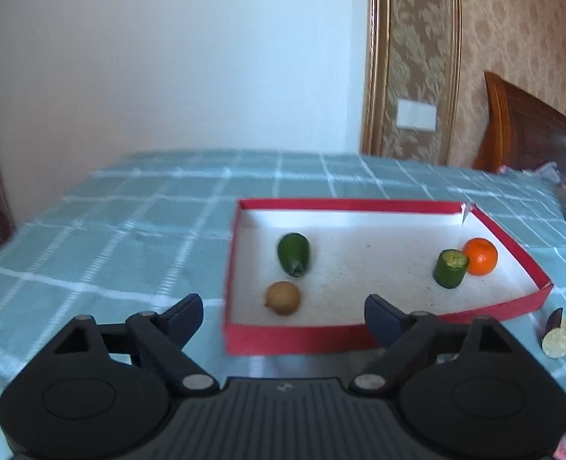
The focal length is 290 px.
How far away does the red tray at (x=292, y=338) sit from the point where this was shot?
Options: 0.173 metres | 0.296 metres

0.173 metres

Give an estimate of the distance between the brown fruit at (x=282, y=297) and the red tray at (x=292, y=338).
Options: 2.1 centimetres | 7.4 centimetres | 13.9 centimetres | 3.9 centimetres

3.9 centimetres

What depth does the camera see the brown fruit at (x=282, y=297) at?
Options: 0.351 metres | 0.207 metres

0.207 metres

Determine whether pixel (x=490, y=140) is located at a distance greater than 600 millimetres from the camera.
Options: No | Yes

Yes

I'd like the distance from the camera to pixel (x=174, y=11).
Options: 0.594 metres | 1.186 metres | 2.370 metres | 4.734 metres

0.594 metres

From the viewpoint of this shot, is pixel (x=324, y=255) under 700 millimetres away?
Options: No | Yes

Yes

